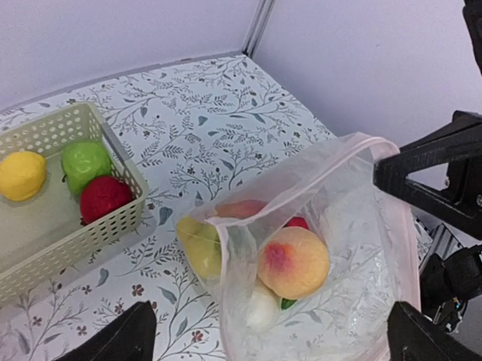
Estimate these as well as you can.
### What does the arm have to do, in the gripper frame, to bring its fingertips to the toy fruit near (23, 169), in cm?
33.8 centimetres left, then 3.6 centimetres down, then 20.9 centimetres forward

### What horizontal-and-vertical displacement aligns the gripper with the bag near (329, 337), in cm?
8.2 centimetres right, then 27.6 centimetres down

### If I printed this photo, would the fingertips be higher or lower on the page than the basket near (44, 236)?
lower

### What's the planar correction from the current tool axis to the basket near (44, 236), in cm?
31.0 centimetres left, then 12.4 centimetres down

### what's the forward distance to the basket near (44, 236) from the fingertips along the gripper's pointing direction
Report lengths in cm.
17.9 centimetres

